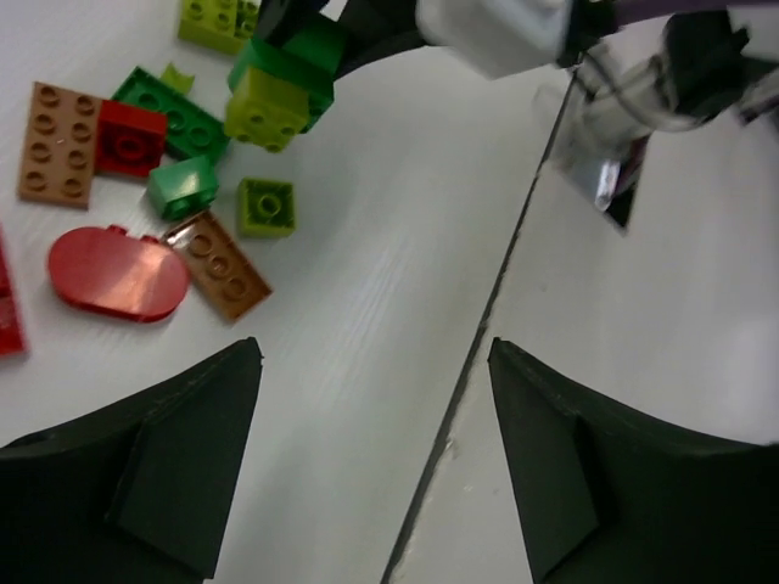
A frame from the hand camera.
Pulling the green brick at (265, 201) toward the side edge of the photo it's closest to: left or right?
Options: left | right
left
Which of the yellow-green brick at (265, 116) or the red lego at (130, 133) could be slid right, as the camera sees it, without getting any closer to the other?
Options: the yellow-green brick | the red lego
the yellow-green brick
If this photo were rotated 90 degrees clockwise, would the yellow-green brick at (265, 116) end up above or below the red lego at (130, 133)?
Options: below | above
below
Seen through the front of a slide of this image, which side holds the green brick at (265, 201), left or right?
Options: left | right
left
